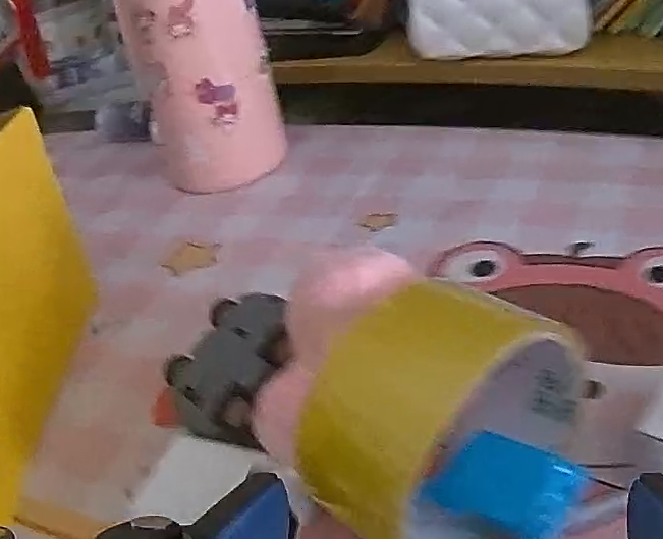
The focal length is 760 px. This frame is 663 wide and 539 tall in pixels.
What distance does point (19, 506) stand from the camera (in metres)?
0.297

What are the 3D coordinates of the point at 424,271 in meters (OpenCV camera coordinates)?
(0.046, 0.001, 0.379)

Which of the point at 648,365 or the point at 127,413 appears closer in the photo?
the point at 648,365

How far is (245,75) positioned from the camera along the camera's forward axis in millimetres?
479

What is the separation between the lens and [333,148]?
20.76 inches

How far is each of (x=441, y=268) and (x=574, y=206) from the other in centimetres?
9.0

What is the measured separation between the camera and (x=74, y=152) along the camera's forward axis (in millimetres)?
642

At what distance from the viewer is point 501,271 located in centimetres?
36.5

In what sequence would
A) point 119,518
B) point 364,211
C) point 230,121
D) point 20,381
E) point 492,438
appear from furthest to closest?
1. point 230,121
2. point 364,211
3. point 20,381
4. point 119,518
5. point 492,438

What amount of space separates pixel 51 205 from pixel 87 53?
0.516m

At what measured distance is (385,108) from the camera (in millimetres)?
594

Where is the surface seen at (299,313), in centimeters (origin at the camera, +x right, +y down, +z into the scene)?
(-1.0, 1.4, 24.4)

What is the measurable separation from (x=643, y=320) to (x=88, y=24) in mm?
748

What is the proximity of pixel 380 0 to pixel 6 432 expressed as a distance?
1.384 feet

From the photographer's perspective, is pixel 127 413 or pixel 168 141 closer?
pixel 127 413

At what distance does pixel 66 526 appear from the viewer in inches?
11.14

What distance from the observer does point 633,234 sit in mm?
369

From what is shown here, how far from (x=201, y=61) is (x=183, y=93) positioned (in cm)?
2.4

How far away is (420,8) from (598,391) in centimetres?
31.8

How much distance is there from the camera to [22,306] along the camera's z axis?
0.339 metres

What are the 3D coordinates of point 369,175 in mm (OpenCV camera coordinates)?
(23, -59, 480)

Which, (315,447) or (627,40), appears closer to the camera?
(315,447)

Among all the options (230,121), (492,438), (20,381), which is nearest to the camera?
(492,438)
